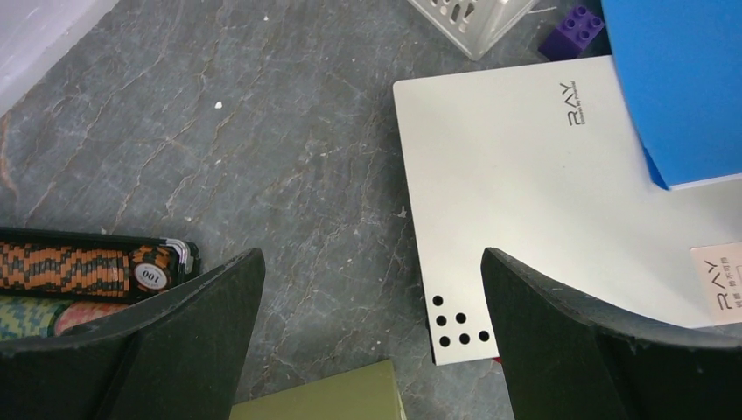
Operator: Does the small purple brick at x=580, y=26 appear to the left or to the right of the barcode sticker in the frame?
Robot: left
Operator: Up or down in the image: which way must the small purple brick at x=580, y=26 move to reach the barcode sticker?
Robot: down
